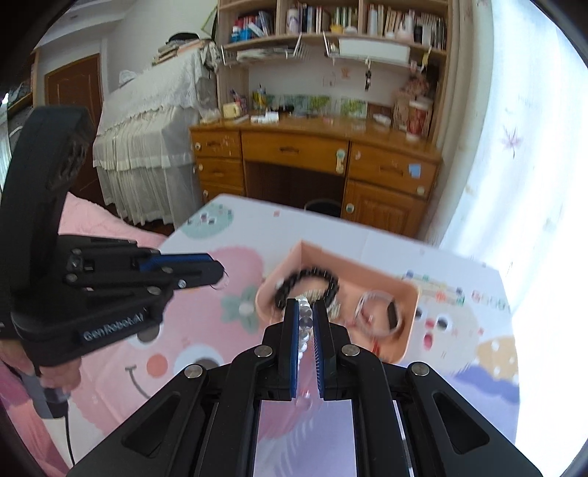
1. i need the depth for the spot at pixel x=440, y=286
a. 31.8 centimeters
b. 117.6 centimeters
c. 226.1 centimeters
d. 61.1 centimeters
a. 31.8 centimeters
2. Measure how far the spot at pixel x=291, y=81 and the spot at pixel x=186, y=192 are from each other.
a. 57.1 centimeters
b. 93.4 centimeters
b. 93.4 centimeters
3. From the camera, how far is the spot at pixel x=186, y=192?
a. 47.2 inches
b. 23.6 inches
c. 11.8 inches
a. 47.2 inches
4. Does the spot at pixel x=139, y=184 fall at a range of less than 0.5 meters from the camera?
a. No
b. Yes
a. No
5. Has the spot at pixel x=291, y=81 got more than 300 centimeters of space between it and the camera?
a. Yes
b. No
b. No
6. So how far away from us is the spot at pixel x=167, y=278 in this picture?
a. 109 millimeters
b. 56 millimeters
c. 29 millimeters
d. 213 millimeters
a. 109 millimeters
